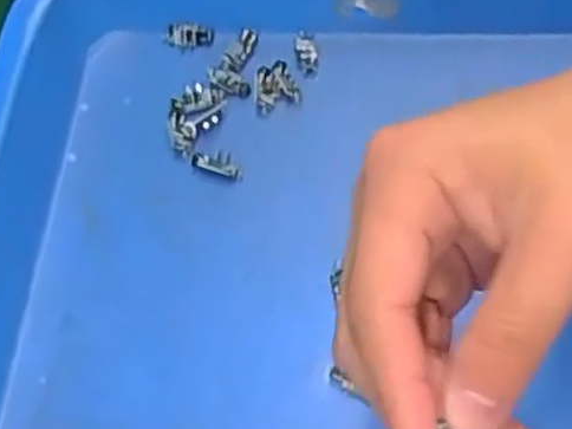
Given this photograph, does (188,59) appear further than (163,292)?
Yes

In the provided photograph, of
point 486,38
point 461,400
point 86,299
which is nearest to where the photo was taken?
point 461,400

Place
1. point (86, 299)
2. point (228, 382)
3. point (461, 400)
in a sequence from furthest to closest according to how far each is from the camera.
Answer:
point (86, 299) → point (228, 382) → point (461, 400)

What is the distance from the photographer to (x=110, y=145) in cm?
44.5

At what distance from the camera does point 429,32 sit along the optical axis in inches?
17.32

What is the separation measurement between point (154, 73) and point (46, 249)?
113mm

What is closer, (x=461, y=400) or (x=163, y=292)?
(x=461, y=400)

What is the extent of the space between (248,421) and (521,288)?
175 mm

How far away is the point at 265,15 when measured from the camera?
455 millimetres

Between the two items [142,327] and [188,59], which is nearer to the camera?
[142,327]

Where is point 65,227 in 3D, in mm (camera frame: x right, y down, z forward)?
(-104, 8, 418)

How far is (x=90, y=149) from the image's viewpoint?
44.7 cm

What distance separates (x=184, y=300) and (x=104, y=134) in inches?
4.66

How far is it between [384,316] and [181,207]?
0.702ft

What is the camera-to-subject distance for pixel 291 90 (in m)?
0.434

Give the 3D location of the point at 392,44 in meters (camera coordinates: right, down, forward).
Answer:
(0.058, -0.089, 0.444)

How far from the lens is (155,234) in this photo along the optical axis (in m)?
0.401

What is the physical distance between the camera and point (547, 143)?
0.701 ft

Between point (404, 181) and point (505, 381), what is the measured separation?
0.059 m

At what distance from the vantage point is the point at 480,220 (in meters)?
0.218

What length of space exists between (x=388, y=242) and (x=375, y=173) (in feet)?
0.068

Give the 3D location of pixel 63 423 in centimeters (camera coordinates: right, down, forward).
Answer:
(-9.7, 9.3, 37.1)

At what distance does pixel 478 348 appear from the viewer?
0.206 meters
